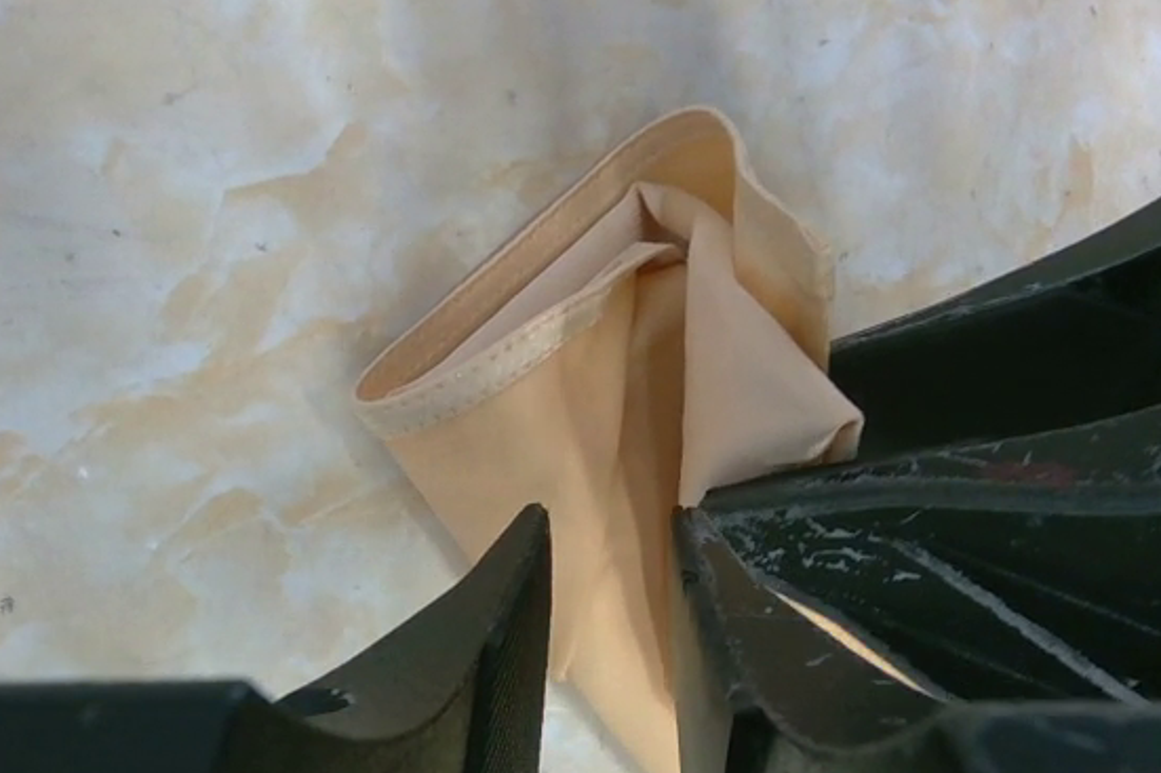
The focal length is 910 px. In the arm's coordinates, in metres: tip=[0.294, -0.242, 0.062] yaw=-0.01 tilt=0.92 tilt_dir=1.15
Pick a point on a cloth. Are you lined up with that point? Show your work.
Cloth: pixel (605, 382)
Spot straight below the gripper: (505, 493)
Gap right in the picture ~ 0.010 m
Gap up in the picture ~ 0.024 m
Picture right, in the arm's axes = (cos(yaw), sin(yaw)) = (cos(-0.01), sin(-0.01)) = (1.000, -0.010)
Picture up, in the arm's axes = (-sin(yaw), cos(yaw)) = (0.010, 1.000)
Move = gap right * picture right + gap up * picture up = 0.010 * (1.000, -0.010) + 0.024 * (0.010, 1.000) = (0.010, 0.024) m
Goal = tip + move = (0.294, -0.242) + (0.010, 0.024) = (0.304, -0.218) m
Distance to move = sqrt(0.010**2 + 0.024**2) = 0.026 m
Lined up (within 0.02 m)? 0.026 >= 0.02, so no
